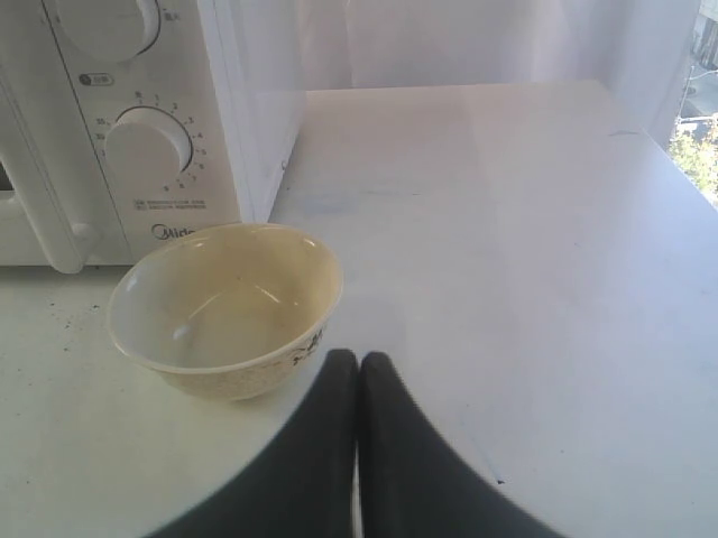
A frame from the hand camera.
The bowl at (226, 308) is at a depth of 370 millimetres.
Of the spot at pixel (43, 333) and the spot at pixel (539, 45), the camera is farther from the spot at pixel (539, 45).
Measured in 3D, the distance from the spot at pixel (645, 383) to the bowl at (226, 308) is 259 millimetres.
